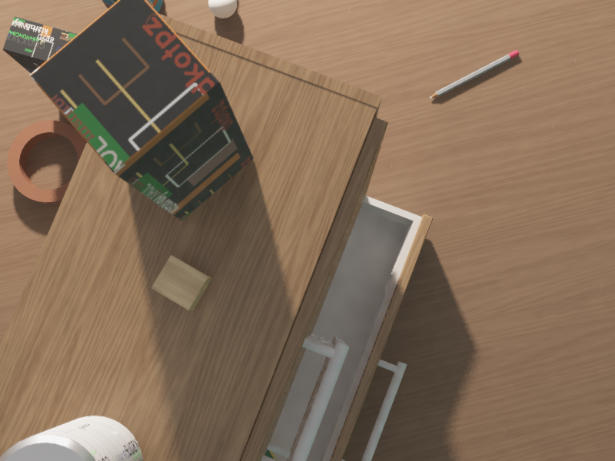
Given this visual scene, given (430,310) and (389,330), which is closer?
(389,330)

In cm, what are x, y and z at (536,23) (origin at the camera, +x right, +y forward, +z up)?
(30.3, 108.3, 27.5)

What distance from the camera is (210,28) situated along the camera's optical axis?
109.2 cm

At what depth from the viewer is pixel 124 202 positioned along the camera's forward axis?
0.62 metres

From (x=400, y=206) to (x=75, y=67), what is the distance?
677 mm

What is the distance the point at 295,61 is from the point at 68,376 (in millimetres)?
604

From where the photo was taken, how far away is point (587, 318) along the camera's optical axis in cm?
103.7

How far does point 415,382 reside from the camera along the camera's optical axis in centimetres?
103.3

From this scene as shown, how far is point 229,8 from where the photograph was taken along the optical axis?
1.06m

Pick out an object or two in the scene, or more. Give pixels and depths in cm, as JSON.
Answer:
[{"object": "box", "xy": [147, 107], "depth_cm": 42.6}, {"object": "pencil", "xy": [476, 74], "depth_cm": 106.9}, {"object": "block", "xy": [181, 283], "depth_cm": 59.5}]

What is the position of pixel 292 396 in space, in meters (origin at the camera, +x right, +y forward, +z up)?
(-0.019, 1.023, -0.208)

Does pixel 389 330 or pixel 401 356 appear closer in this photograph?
pixel 389 330

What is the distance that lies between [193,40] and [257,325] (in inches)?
8.92

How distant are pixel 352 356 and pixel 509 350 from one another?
0.655 ft

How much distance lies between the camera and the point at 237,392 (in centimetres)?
60.4

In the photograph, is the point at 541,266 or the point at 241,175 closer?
the point at 241,175

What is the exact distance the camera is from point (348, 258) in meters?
1.04

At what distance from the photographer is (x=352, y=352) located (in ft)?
3.37
